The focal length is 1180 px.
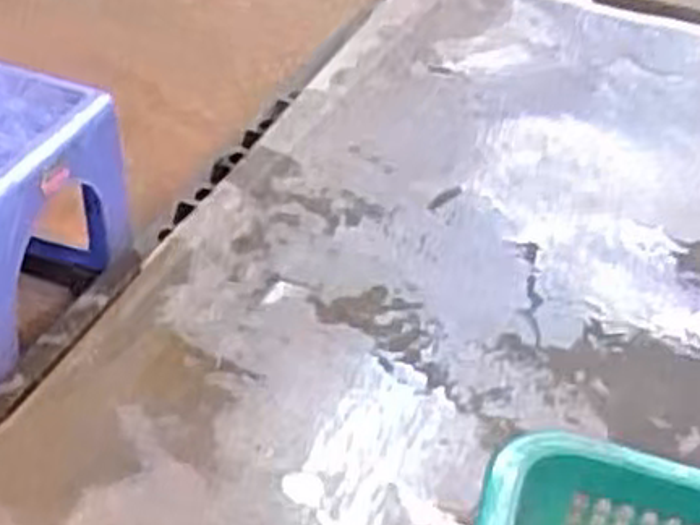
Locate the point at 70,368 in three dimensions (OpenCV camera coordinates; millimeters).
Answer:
(-189, 72, 785)

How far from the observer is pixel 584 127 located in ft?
4.171

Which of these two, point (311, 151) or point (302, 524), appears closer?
point (302, 524)

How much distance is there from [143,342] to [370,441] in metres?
0.176

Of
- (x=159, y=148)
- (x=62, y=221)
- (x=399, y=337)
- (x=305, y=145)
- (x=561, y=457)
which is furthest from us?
(x=159, y=148)

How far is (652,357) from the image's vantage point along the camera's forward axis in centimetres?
91.0

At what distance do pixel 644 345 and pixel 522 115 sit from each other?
412 mm

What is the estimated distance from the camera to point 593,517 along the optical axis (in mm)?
619

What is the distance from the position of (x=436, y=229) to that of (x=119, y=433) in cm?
37.3

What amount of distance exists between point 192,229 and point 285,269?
3.62 inches

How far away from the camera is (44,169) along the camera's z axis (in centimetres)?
87.0

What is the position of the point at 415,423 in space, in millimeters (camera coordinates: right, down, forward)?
(42, 106, 783)

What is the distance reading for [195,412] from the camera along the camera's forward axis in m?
0.756

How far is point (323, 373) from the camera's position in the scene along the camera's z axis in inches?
31.99

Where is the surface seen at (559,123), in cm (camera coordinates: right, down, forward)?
(22.2, -14.8, 126.2)

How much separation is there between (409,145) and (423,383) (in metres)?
0.328

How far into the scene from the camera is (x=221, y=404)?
30.22 inches

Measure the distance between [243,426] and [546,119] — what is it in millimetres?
637

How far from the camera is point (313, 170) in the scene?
105.9 cm

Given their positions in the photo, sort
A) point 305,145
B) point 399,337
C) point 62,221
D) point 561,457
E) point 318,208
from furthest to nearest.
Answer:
point 62,221 → point 305,145 → point 318,208 → point 399,337 → point 561,457

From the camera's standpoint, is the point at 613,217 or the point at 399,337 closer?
the point at 399,337

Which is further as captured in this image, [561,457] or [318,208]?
[318,208]

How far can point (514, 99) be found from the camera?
1.281 m
